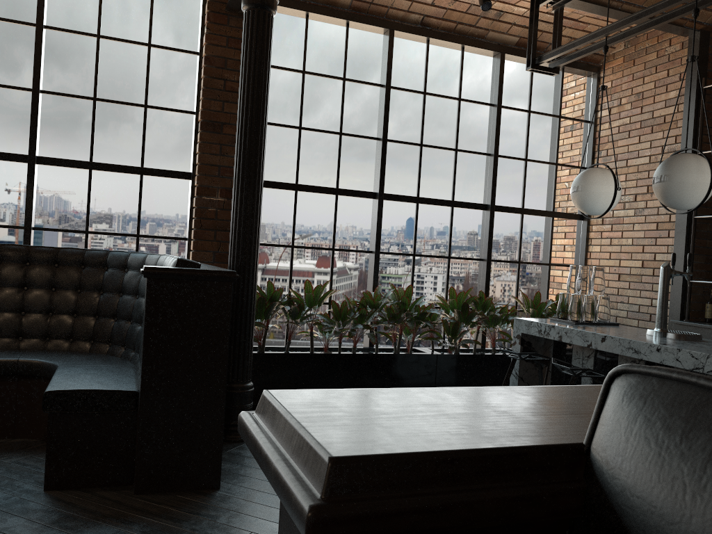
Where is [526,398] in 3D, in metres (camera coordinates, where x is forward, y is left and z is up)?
(0.50, -0.14, -0.11)

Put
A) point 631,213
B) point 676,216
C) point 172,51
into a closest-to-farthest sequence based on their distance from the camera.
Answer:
point 172,51
point 676,216
point 631,213

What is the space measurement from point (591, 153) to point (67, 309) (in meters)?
5.35

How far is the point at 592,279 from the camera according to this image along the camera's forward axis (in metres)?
4.47

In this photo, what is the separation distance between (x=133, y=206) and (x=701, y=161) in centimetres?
414

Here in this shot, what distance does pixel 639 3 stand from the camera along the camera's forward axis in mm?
5151

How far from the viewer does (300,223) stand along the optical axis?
5611mm

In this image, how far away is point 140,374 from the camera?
343 cm

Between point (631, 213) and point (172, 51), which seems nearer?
point (172, 51)

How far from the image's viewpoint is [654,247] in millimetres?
5830

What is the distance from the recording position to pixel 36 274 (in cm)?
433

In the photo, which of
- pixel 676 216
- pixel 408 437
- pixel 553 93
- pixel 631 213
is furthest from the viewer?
pixel 553 93

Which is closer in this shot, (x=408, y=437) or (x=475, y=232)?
(x=408, y=437)

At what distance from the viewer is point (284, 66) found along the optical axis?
551cm

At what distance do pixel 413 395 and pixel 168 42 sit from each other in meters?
5.33

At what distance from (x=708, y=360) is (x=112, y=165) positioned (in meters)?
4.41

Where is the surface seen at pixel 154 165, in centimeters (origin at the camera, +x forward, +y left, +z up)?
(515, 169, 85)

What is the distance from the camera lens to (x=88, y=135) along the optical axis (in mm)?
4964

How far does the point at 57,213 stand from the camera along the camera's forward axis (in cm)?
490

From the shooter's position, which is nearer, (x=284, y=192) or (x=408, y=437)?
(x=408, y=437)

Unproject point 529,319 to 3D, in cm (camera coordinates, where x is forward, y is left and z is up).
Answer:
(452, -127, -38)

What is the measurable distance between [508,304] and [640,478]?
5821 mm

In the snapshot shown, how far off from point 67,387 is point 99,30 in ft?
10.4
